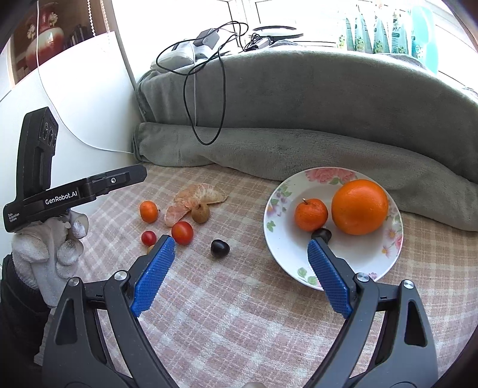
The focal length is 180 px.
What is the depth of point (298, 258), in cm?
18.2
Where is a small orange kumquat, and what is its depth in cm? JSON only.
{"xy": [148, 211], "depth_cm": 27.2}
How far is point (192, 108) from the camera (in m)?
0.34
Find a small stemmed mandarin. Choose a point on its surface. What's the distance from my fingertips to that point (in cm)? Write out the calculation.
Where the fingertips would meet: at (241, 239), depth ≈ 12.9 cm
Small stemmed mandarin: at (311, 214), depth ≈ 19.5 cm
Ahead = object depth - fingertip depth = 19.5 - 12.9 = 6.6 cm
Right of the fingertips ≈ 7.9 cm
Down from the fingertips ≈ -0.7 cm
Straight-line distance = √(ahead² + right² + down²) = √(6.6² + 7.9² + (-0.7)²) = 10.3 cm
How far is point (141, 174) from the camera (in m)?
0.17
